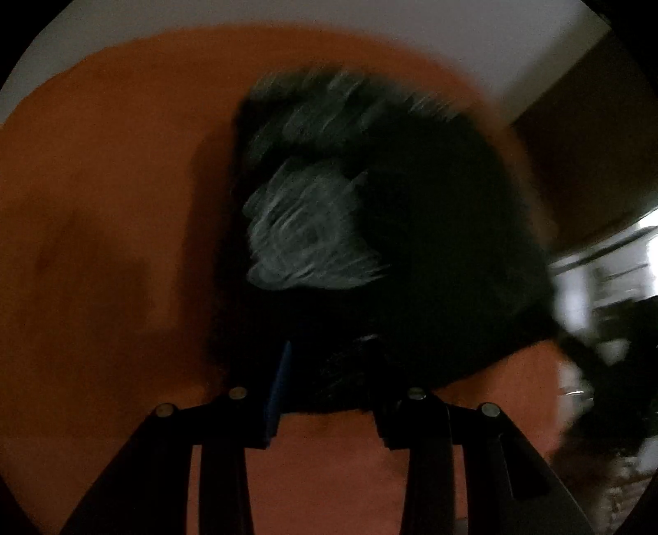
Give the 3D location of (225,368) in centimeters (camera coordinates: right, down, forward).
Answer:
(-7.5, 6.8, 16.9)

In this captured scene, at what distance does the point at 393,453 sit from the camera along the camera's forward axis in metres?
0.19

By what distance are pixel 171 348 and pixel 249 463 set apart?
11.1cm

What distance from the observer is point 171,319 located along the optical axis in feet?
0.56

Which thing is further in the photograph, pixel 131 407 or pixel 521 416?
pixel 521 416

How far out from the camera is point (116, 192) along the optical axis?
173 millimetres

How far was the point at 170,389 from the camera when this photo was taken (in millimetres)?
156

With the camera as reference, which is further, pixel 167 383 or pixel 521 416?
pixel 521 416

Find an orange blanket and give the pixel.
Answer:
(103, 247)

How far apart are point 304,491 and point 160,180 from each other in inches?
12.13

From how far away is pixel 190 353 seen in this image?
6.59 inches

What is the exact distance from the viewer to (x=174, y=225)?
0.606ft

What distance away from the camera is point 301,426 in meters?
0.17

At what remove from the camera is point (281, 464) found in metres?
0.16

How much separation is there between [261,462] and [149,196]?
0.818ft

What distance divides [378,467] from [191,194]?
297mm

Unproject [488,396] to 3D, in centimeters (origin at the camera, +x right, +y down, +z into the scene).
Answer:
(18.8, 13.7, 22.6)
